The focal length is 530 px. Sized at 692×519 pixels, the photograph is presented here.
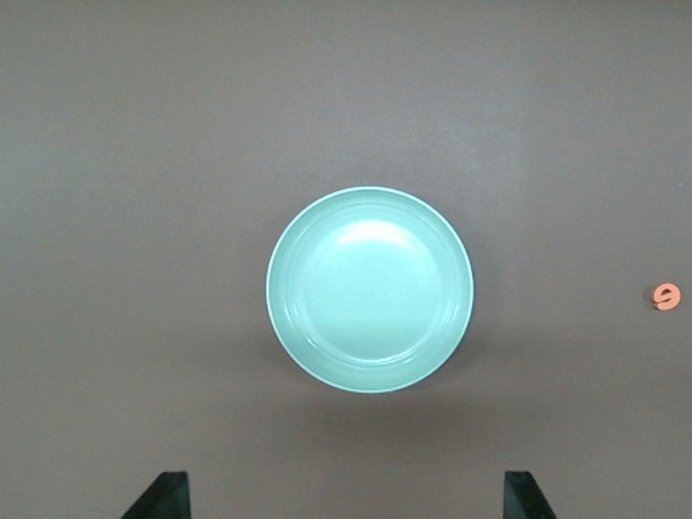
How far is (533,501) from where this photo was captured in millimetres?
124

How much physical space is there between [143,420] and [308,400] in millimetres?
176

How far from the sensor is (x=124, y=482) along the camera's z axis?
22.40 inches

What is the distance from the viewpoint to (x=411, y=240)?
20.45 inches

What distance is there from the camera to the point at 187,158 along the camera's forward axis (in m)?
0.544

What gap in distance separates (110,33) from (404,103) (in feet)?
0.976

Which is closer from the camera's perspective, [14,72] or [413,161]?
[413,161]

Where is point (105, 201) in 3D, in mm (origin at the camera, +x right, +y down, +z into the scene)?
(-242, -58, 555)

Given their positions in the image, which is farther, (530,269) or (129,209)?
(129,209)

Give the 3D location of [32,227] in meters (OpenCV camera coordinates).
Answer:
(-0.320, -0.032, 0.565)

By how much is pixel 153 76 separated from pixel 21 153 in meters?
0.158

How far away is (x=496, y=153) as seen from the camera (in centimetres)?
51.2

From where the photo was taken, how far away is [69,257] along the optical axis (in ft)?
1.845

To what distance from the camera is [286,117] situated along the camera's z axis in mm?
532

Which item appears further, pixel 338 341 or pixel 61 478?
pixel 61 478

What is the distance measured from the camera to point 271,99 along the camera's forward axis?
53.3cm

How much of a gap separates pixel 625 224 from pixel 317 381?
13.46 inches

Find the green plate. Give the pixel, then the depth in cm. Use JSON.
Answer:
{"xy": [370, 290], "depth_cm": 52.7}
